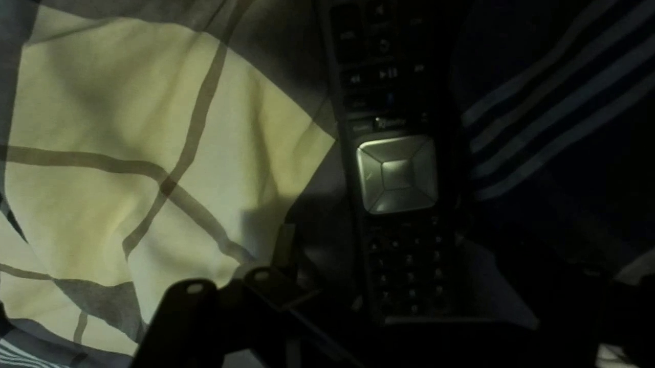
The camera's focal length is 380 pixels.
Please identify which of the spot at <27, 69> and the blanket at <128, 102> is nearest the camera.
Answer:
The spot at <27, 69>
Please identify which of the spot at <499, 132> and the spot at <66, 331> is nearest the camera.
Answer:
The spot at <499, 132>
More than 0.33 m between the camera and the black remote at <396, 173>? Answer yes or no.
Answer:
No
